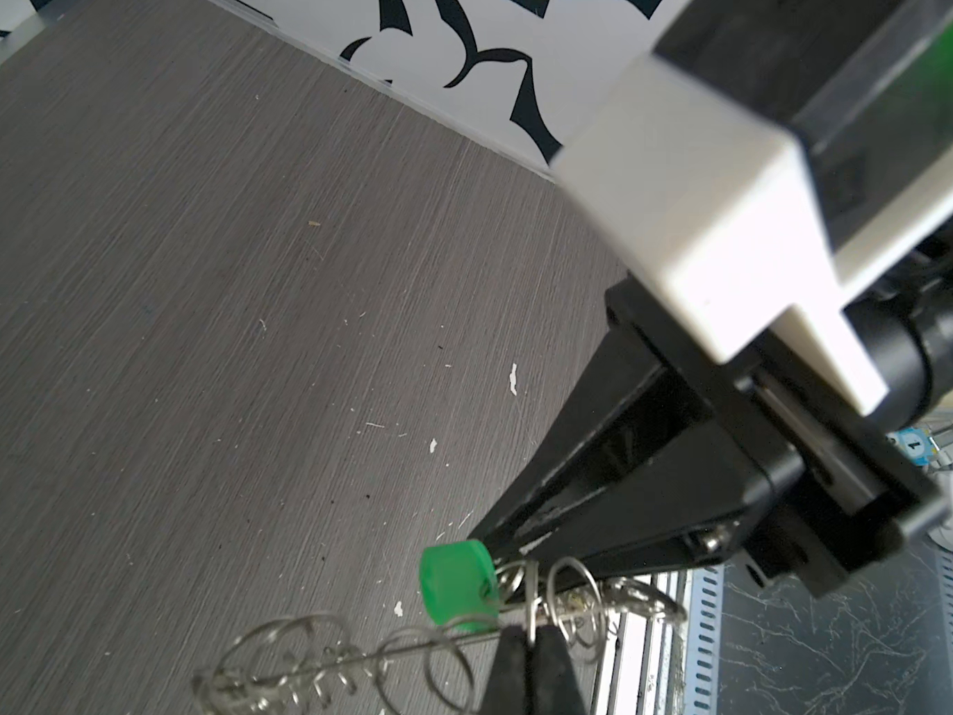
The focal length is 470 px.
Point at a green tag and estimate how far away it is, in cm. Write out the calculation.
Pixel: (457, 574)
Edges: (420, 586), (496, 577)
Span in the image = sqrt((496 - 420)**2 + (586 - 577)**2) = 77 px
Real span ~ 2.3 cm
Distance from the camera = focal length * real span / span in the image = 470 * 2.3 / 77 = 14.0 cm
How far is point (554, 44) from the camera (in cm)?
55.9
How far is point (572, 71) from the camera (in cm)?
57.9
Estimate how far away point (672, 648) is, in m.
0.46
